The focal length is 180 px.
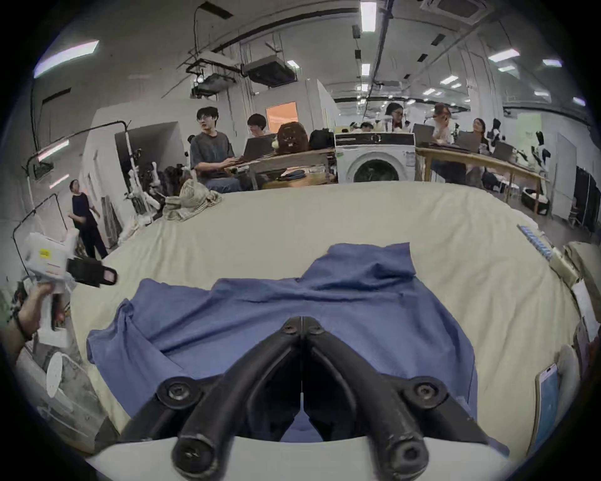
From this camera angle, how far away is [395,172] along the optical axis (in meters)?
1.128

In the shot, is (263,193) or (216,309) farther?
(263,193)

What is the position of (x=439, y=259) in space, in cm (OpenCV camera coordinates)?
(27.6, 3.7, 28.2)

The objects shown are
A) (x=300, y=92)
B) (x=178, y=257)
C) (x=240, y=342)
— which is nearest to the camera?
(x=240, y=342)

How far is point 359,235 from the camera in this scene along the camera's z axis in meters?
0.408

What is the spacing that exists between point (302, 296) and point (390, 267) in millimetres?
147

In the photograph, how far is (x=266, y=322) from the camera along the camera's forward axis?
0.235 m

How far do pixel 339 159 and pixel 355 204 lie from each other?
0.767 metres

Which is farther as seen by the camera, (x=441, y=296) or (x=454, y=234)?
(x=454, y=234)

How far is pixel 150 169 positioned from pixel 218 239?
3210 mm

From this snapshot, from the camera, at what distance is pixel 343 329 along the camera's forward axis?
20.6cm

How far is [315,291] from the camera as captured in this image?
0.266 metres

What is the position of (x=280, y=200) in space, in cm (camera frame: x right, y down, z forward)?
(-8.6, -17.7, 75.8)

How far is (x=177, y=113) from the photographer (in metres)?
3.301

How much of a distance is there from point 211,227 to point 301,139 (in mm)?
1029

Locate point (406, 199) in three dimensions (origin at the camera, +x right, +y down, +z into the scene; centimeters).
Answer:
(38.6, -15.0, 56.6)

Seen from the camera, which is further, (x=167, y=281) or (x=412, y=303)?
(x=167, y=281)

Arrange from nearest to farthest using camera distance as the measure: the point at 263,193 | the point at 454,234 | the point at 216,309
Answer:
the point at 216,309, the point at 454,234, the point at 263,193

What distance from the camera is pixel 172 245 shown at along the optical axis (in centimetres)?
53.5

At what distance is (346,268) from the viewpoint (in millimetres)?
290

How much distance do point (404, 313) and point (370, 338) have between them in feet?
0.210

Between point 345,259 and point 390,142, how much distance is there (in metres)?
1.140

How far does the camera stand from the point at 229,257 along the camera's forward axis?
1.358 ft
